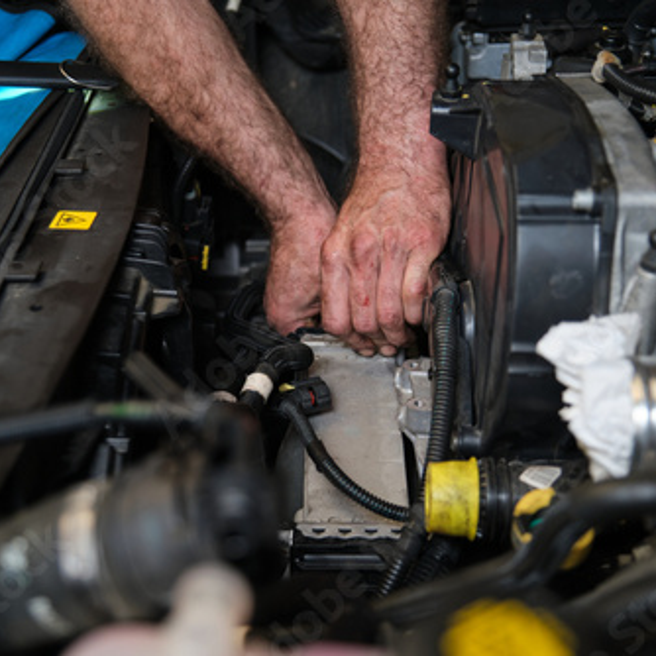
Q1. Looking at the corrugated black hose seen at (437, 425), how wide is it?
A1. 0.015 m

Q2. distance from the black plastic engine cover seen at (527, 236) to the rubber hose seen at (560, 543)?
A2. 0.220 m

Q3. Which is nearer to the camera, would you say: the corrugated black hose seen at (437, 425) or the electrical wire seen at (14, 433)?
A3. The electrical wire

